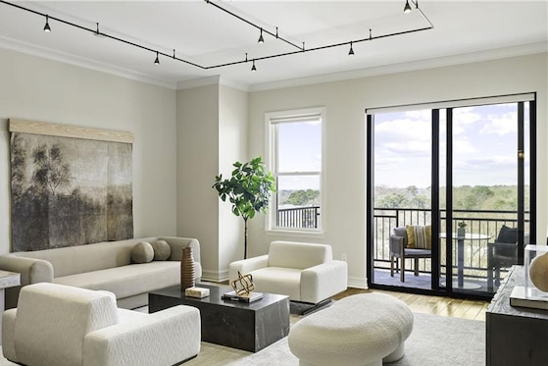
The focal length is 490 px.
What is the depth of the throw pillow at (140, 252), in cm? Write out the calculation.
Opposite edges: (130, 252), (154, 252)
Actual size ≈ 29.1 cm
Size in pixels = 154 - 130 = 24 px
Depth = focal length * actual size / size in pixels = 490 * 29.1 / 24 = 594.1 cm
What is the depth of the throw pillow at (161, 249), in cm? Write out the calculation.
Opposite edges: (161, 240), (161, 261)
Actual size ≈ 26.4 cm
Size in pixels = 261 - 240 = 21 px
Depth = focal length * actual size / size in pixels = 490 * 26.4 / 21 = 616.0 cm
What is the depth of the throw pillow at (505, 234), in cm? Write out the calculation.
Opposite edges: (495, 240), (517, 240)
Actual size ≈ 24.5 cm
Size in pixels = 517 - 495 = 22 px
Depth = focal length * actual size / size in pixels = 490 * 24.5 / 22 = 545.7 cm
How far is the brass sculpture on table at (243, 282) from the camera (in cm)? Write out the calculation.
Opposite edges: (240, 271), (240, 296)
Actual size ≈ 22.2 cm
Size in pixels = 296 - 271 = 25 px
Depth = focal length * actual size / size in pixels = 490 * 22.2 / 25 = 435.1 cm
